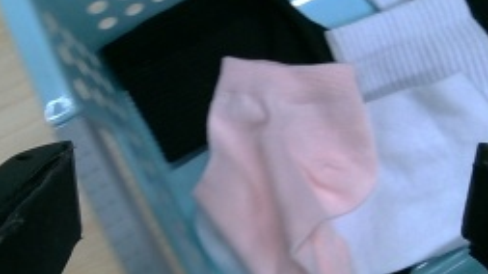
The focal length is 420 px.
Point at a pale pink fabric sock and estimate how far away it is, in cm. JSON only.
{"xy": [288, 176], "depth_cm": 19.3}
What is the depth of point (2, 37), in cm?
23.1
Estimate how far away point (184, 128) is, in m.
0.21
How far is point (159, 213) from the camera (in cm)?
16.2
